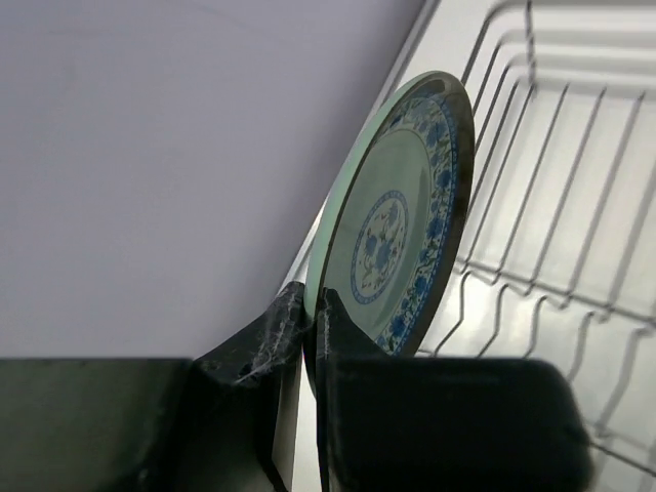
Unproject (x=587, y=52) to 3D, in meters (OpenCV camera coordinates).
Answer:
(0.269, -0.204, 0.412)

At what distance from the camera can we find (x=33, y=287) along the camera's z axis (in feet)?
1.032

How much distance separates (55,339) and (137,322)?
0.075 meters

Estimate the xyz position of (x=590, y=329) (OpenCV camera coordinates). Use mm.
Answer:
(236, 72, 358)

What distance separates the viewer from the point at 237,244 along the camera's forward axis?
18.41 inches

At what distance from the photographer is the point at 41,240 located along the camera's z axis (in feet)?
0.999

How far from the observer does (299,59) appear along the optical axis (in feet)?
1.395

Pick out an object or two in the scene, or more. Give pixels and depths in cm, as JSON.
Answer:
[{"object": "small blue-patterned plate", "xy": [396, 220], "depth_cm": 19.9}, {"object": "wall", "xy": [154, 153], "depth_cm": 34.5}]

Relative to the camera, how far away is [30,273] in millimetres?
308

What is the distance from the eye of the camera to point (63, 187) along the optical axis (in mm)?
300

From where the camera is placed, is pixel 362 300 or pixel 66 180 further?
pixel 66 180

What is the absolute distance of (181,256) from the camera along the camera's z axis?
41.5 centimetres

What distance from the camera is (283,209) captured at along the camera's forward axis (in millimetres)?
499

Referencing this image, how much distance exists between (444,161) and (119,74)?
248 mm

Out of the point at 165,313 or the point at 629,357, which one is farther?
the point at 165,313

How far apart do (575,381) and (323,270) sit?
341 millimetres

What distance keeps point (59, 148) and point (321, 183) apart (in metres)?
0.304

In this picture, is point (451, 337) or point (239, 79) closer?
point (239, 79)
